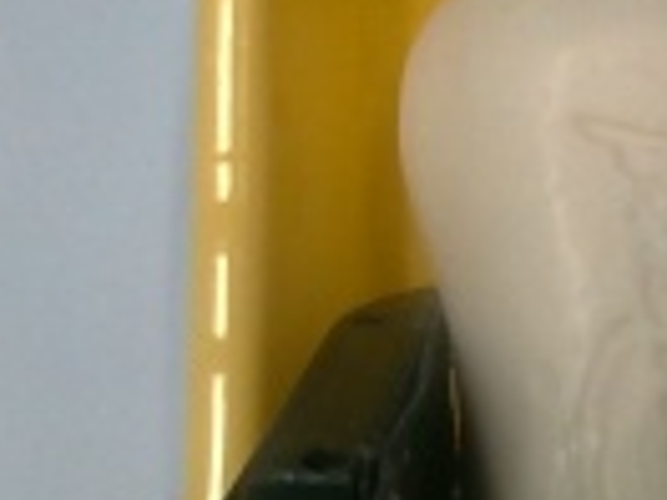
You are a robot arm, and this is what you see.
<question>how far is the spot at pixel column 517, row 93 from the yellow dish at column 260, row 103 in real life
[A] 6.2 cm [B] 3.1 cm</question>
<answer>B</answer>
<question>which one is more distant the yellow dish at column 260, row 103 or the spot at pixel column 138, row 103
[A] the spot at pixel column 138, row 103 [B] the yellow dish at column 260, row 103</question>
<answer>A</answer>
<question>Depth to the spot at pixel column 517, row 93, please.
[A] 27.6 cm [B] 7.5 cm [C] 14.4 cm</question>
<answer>B</answer>
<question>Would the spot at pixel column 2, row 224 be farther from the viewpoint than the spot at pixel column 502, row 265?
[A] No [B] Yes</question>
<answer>B</answer>
